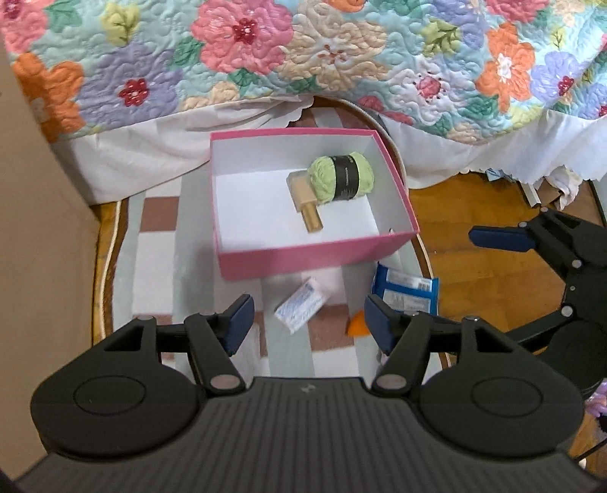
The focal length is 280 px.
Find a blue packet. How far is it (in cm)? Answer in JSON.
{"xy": [406, 290], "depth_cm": 43.4}
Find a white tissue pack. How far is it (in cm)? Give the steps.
Pixel: (302, 303)
Endpoints: (292, 294), (312, 316)
Size in the image = √((312 − 292)² + (316 − 294)²) = 30 px
Physical size ≈ 4.2 cm
Depth = focal length × physical size ÷ size in the image = 280 × 4.2 ÷ 30 = 39.2 cm
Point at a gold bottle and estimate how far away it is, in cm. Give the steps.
Pixel: (307, 207)
Endpoints: (295, 171), (315, 232)
Size in the image = √((315 − 295)² + (232 − 171)²) = 64 px
Physical size ≈ 10.9 cm
Depth = focal length × physical size ÷ size in the image = 280 × 10.9 ÷ 64 = 47.7 cm
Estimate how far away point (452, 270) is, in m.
0.50
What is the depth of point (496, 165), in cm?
60.0
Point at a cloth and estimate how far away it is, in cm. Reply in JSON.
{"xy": [159, 243], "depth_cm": 40.0}
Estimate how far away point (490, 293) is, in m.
0.50
